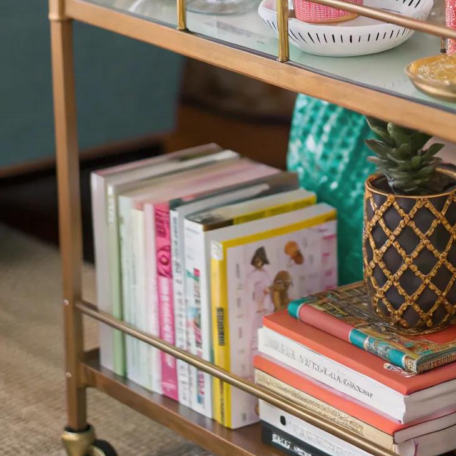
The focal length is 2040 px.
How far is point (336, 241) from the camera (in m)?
2.518
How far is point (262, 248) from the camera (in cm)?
240.6
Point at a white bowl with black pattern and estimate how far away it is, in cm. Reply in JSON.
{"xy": [356, 27], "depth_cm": 216.4}
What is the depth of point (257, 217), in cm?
245.0
